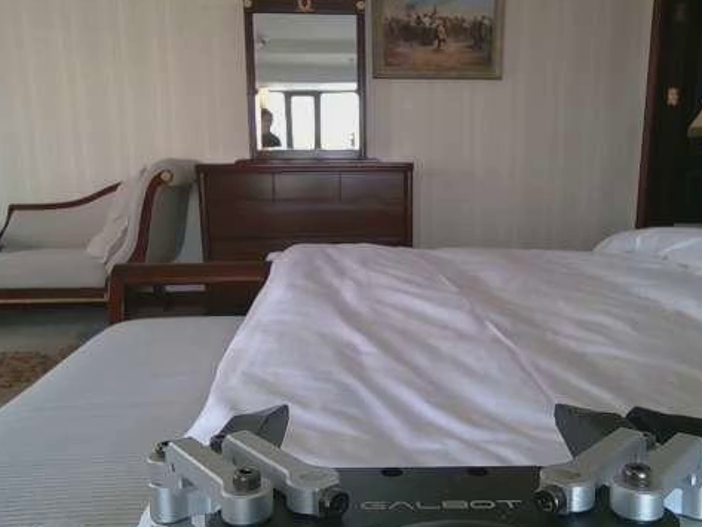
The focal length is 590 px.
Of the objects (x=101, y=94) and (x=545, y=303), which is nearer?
(x=545, y=303)

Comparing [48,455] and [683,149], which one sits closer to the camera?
[48,455]

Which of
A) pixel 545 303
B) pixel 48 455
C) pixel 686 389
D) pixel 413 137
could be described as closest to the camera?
pixel 686 389

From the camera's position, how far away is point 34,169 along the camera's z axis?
3617 millimetres

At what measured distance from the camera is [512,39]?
359.6cm

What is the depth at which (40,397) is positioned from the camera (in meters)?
1.120

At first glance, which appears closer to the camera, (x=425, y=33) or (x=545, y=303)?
(x=545, y=303)

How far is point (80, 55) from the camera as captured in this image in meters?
3.528

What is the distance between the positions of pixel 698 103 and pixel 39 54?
394.3cm

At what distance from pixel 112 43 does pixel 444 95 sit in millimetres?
1984

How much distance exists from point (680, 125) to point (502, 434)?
12.093ft

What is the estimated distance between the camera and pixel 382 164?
321.8cm

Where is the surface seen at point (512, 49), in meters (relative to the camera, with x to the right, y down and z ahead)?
(1.009, -1.328, 3.608)

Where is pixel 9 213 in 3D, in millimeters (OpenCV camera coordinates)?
(-1997, -293, 3570)

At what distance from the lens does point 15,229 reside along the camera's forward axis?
11.695 ft

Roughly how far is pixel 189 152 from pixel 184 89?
0.364 metres

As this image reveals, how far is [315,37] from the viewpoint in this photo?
3511mm

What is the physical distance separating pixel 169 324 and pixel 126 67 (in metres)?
2.485

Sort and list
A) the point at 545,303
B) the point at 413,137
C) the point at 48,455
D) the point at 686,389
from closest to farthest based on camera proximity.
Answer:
the point at 686,389
the point at 48,455
the point at 545,303
the point at 413,137

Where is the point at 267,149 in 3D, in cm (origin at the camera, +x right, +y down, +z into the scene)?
(-49.7, -69.0, 361.4)

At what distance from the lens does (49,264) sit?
3032 millimetres

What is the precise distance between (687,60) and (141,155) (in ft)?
11.082

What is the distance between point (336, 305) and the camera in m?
1.068
